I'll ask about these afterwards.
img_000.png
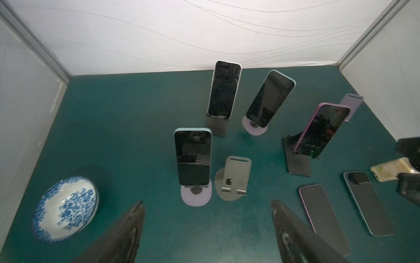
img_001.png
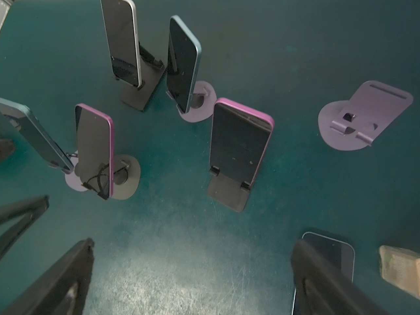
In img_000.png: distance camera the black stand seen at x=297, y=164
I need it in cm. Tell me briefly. Roughly 44.1 centimeters from the viewpoint.
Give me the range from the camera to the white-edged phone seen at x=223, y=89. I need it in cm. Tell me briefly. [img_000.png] Approximately 41.1 centimeters.
